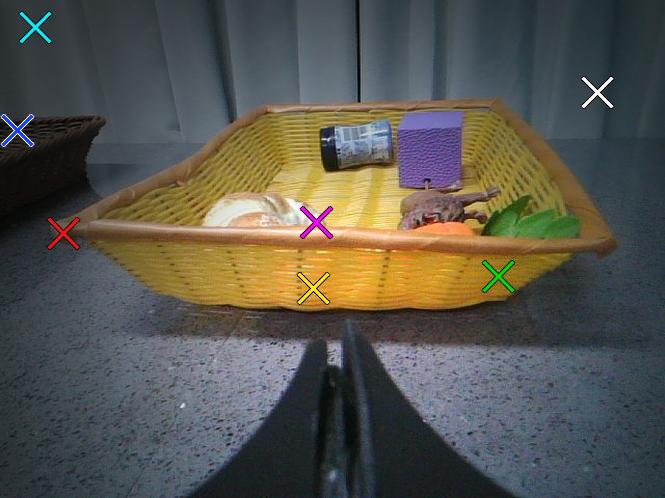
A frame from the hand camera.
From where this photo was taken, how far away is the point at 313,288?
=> 282 mm
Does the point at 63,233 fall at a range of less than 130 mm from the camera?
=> No
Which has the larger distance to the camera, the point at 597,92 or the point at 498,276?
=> The point at 597,92
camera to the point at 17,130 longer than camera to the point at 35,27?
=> No
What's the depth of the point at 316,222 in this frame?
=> 380 mm
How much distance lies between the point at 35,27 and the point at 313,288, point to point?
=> 749 mm
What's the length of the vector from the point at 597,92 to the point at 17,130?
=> 757 mm
